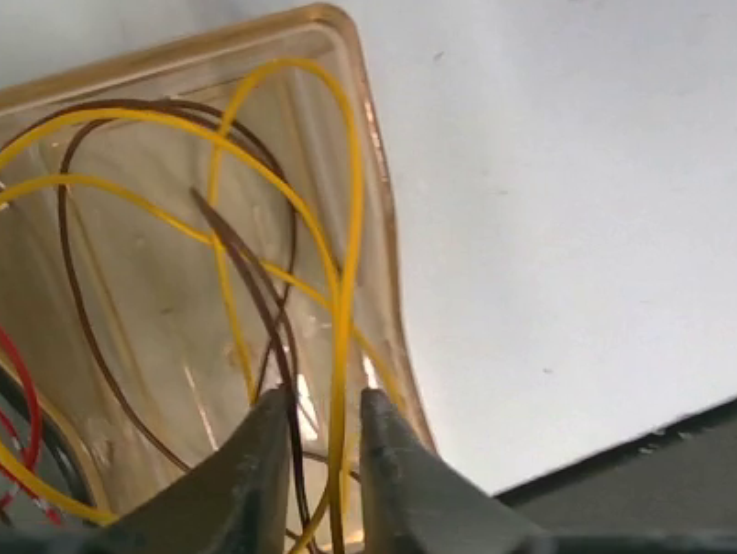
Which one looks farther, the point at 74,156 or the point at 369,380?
the point at 369,380

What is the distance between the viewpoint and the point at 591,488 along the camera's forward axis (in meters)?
0.234

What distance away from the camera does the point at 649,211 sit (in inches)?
8.52

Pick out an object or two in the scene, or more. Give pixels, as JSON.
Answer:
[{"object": "amber tray", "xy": [343, 41]}, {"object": "brown cable", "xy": [65, 243]}]

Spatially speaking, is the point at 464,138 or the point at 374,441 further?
the point at 464,138

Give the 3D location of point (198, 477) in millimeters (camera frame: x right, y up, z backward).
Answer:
(-23, -27, -95)

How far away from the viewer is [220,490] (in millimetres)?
90

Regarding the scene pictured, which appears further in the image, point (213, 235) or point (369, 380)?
point (369, 380)

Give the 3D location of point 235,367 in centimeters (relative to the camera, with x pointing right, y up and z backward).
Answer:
(-3.7, -2.5, -19.7)

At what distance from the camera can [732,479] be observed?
244 millimetres

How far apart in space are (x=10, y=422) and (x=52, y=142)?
0.076 meters

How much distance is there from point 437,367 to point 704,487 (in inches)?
4.18

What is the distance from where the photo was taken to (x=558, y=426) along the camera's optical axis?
22.8 cm

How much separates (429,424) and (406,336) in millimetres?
30

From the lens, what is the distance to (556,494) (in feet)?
0.762

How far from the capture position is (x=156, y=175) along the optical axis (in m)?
0.182

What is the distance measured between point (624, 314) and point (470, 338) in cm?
4.9

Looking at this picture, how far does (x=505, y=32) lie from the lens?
0.195 m
